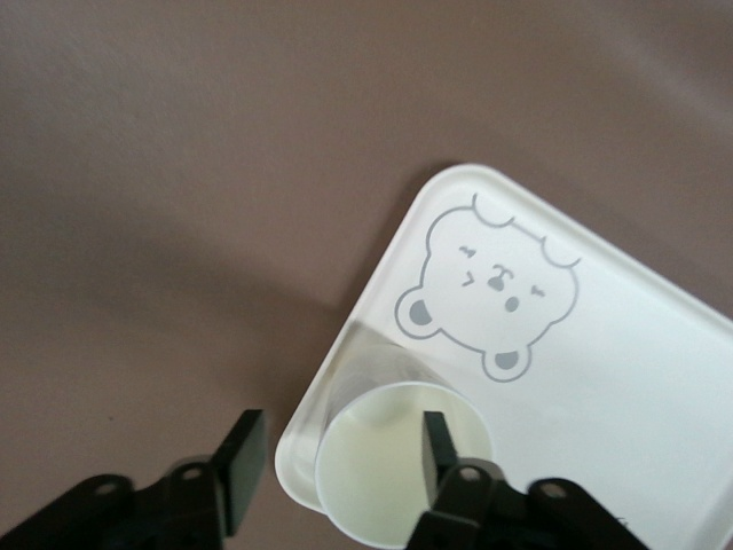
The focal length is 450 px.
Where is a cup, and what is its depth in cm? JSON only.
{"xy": [370, 481], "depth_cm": 21.4}
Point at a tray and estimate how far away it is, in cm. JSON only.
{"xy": [593, 367], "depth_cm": 27.4}
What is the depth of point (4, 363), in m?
0.239
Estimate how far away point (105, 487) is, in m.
0.105
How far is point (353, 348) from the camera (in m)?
0.252
